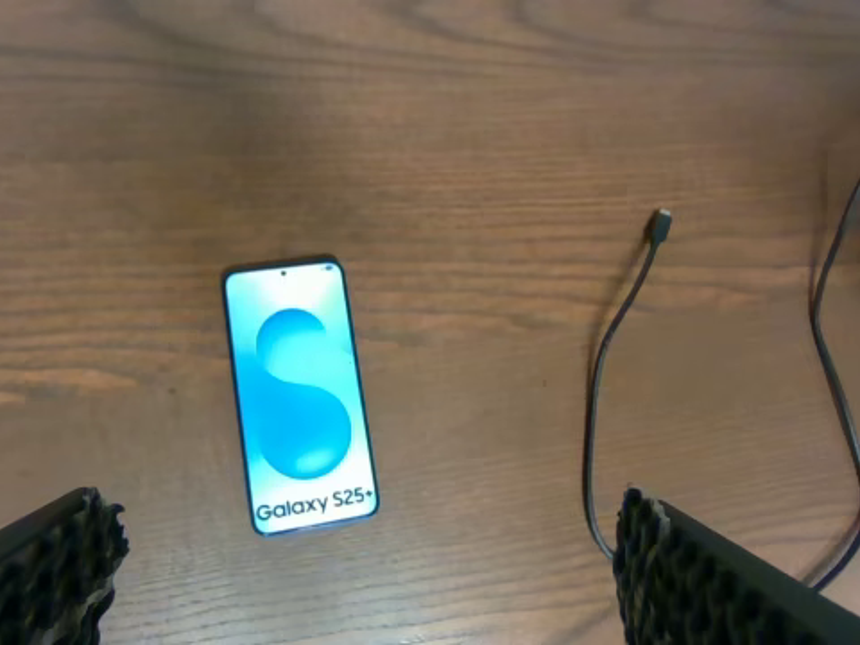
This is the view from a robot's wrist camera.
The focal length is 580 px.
To line up with the phone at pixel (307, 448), the gripper must shift left.
